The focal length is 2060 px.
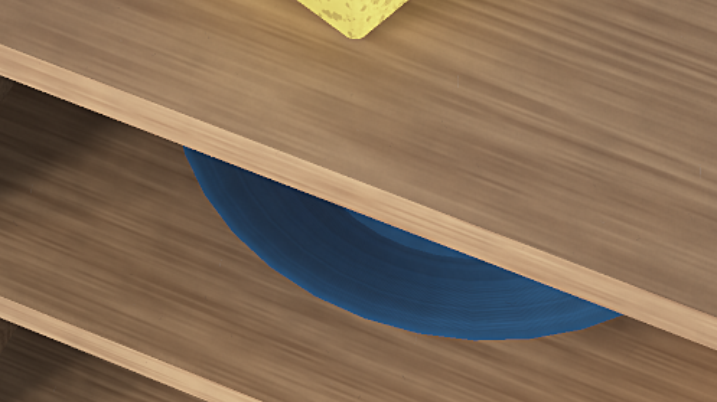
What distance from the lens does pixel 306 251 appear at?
2.168ft

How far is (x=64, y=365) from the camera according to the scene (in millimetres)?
803

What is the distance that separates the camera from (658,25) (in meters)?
0.57

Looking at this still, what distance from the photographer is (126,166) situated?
696 millimetres

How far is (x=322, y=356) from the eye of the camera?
25.89 inches

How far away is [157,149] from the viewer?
70.1 centimetres

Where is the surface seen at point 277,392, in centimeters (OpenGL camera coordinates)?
(-2.5, -6.0, -64.9)

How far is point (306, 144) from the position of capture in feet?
1.77

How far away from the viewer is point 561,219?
1.743 feet

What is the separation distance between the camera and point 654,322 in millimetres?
529

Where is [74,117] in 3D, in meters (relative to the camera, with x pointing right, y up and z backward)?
(-0.097, 0.029, -0.706)
